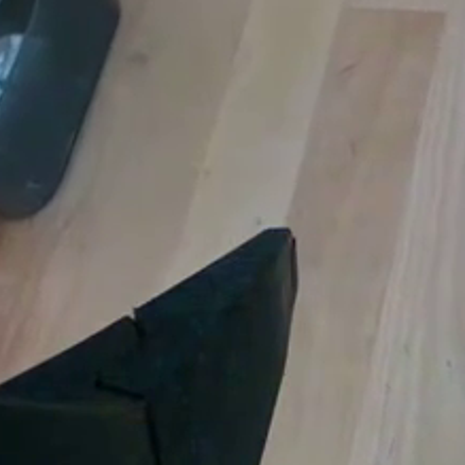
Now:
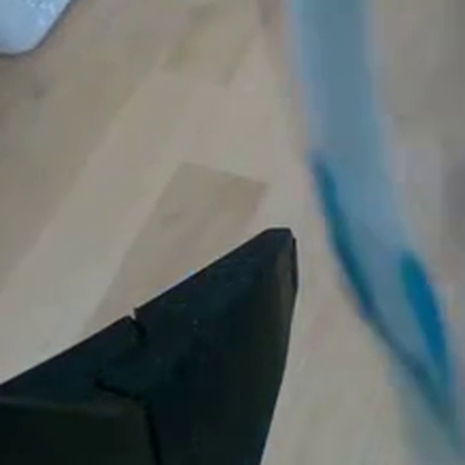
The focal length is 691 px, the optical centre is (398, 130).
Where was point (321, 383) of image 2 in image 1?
out of view
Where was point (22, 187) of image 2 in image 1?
[185, 72]
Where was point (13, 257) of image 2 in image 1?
[199, 145]
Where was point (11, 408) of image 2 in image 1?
on the gripper
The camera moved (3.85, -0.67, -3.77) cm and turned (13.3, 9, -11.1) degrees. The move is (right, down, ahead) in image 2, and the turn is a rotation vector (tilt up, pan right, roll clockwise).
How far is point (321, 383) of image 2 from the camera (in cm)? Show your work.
In image 1: out of view, so can't triangulate
Depth ≈ 27.2 cm
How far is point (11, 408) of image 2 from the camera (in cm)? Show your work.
In image 1: it moves with the camera, so can't triangulate
Depth ≈ 4.2 cm
